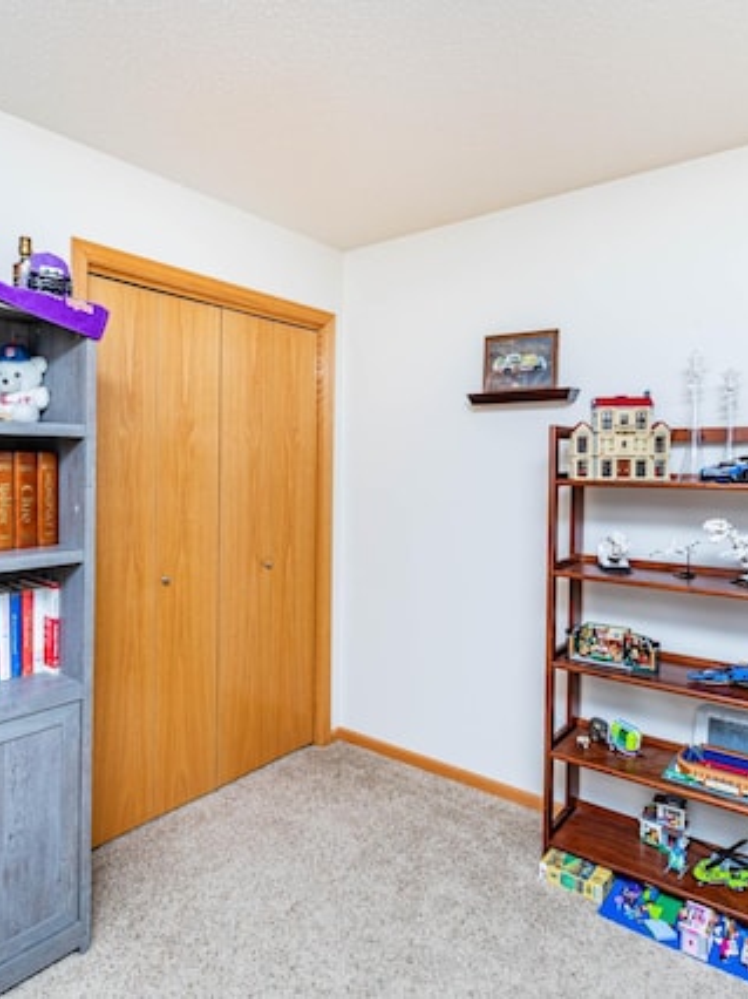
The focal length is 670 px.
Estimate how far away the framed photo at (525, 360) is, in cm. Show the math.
Edges: (483, 360), (558, 360)
Actual size ≈ 30.1 cm
Apparent size = 558 - 483 = 75 px
Depth = focal length * actual size / apparent size = 670 * 30.1 / 75 = 268.9 cm
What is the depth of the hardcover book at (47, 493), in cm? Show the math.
Edges: (47, 450), (47, 547)
Actual size ≈ 27.7 cm
Apparent size = 547 - 450 = 97 px
Depth = focal length * actual size / apparent size = 670 * 27.7 / 97 = 191.3 cm
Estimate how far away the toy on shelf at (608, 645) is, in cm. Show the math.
Edges: (567, 638), (659, 655)
Actual size ≈ 31.2 cm
Apparent size = sqrt((659 - 567)^2 + (655 - 638)^2) = 94 px
Depth = focal length * actual size / apparent size = 670 * 31.2 / 94 = 222.4 cm
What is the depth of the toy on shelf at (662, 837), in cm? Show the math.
Edges: (668, 795), (668, 872)
Actual size ≈ 25.1 cm
Apparent size = 872 - 795 = 77 px
Depth = focal length * actual size / apparent size = 670 * 25.1 / 77 = 218.4 cm
